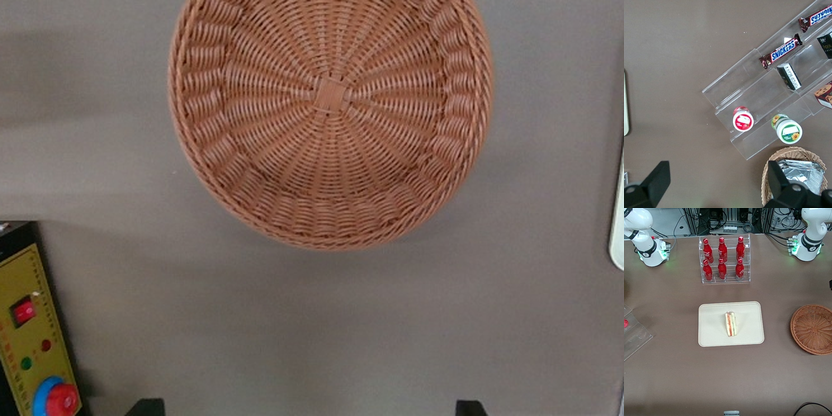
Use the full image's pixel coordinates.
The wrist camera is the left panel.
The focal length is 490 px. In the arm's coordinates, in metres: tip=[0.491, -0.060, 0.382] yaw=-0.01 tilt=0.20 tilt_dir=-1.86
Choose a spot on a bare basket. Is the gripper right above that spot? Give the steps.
Bare basket: at (333, 91)
Going straight down, the gripper lands at: (356, 176)
Error right in the picture ≈ -0.022 m
Error up in the picture ≈ 0.084 m
Picture right, in the arm's axes = (cos(yaw), sin(yaw)) = (cos(-0.01), sin(-0.01)) = (1.000, -0.010)
Picture up, in the arm's axes = (-sin(yaw), cos(yaw)) = (0.010, 1.000)
Move = error right × picture right + error up × picture up = -0.022 × (1.000, -0.010) + 0.084 × (0.010, 1.000) = (-0.021, 0.084) m
Goal = tip + move = (0.491, -0.060) + (-0.021, 0.084) = (0.470, 0.024) m
Distance to move = √((-0.021)² + 0.084²) = 0.087 m
Lined up (within 0.02 m)? 0.087 ≥ 0.02, so no
